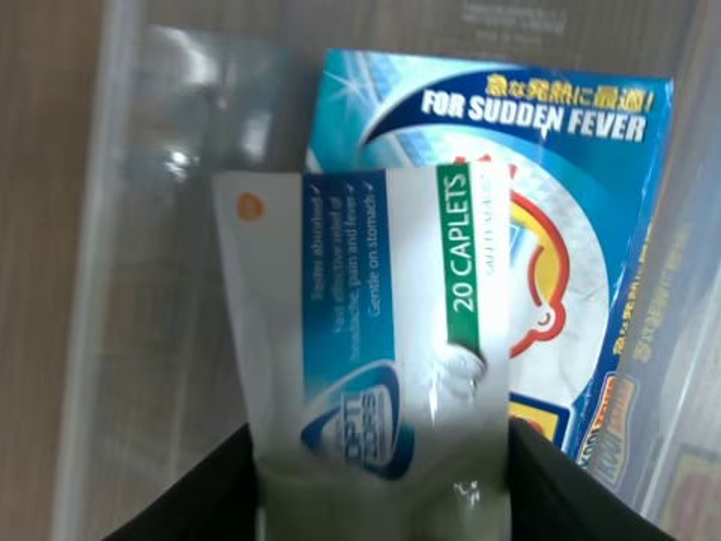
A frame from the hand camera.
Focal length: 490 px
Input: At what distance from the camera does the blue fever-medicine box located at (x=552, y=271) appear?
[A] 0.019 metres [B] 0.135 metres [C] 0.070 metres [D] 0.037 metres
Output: B
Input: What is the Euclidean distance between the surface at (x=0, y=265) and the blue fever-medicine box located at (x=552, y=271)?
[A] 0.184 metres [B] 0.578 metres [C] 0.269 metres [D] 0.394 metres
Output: C
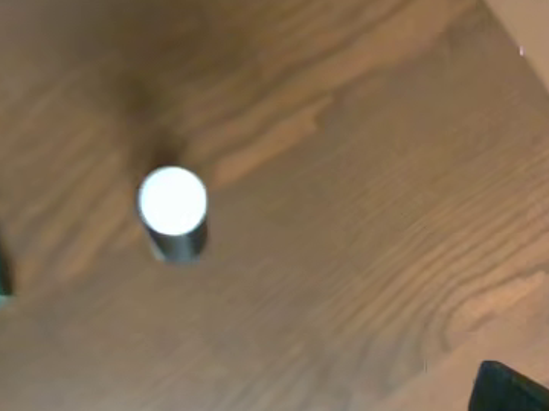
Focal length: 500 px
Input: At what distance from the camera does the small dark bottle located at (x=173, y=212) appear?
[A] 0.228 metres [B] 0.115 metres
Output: A
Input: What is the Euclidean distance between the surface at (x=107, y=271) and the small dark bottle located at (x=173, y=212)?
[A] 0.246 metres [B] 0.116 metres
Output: B
